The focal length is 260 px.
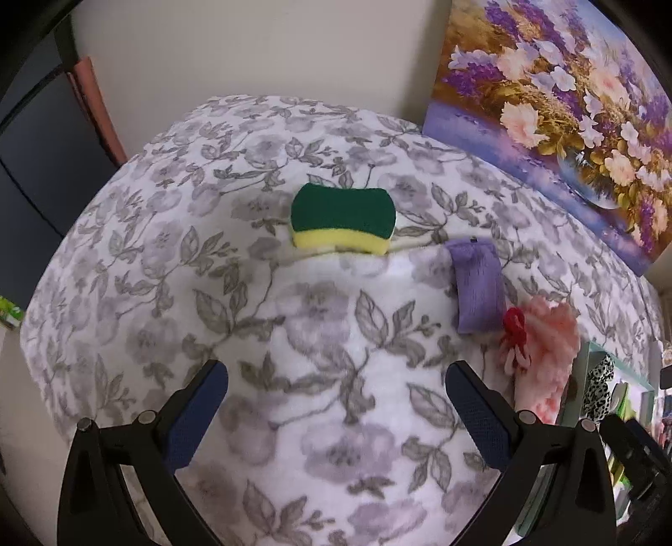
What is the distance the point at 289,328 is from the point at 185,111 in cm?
76.1

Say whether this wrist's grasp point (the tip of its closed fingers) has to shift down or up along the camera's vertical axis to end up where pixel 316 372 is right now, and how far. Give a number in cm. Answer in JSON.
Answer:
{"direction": "down", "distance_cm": 3.3}

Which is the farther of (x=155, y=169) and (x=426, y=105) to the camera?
(x=426, y=105)

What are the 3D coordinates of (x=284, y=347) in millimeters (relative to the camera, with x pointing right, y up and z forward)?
(-42, -50, 209)

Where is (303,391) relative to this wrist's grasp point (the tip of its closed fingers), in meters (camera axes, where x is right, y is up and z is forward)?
(-0.025, -0.047, 0.064)

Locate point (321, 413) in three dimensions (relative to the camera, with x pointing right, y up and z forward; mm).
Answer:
(-11, -99, 187)

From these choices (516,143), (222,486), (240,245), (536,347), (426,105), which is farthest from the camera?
(426,105)

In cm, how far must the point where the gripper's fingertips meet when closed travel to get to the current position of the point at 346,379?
7.9

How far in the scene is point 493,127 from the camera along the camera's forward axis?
0.286m

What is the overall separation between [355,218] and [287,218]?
0.269 feet

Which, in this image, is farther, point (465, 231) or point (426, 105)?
point (426, 105)

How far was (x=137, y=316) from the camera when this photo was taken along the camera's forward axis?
215 mm

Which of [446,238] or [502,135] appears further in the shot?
[502,135]

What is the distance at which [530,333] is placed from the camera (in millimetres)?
197

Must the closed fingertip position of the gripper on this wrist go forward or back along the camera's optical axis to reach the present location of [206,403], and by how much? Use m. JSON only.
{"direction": "back", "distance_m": 0.046}

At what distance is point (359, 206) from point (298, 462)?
0.231 m

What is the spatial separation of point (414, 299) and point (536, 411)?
0.566ft

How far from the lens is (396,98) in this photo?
0.367 meters

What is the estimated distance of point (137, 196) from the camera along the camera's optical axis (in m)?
0.294

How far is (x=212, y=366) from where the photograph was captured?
0.316 ft

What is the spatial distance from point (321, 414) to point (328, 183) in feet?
0.819

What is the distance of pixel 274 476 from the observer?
0.162 m

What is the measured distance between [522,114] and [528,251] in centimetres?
22.2

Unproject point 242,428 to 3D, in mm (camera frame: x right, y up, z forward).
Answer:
(-75, -114, 178)

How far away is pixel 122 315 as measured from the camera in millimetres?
214

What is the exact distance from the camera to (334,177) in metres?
0.299

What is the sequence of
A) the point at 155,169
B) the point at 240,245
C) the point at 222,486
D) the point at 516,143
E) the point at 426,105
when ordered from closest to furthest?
the point at 222,486, the point at 240,245, the point at 516,143, the point at 155,169, the point at 426,105
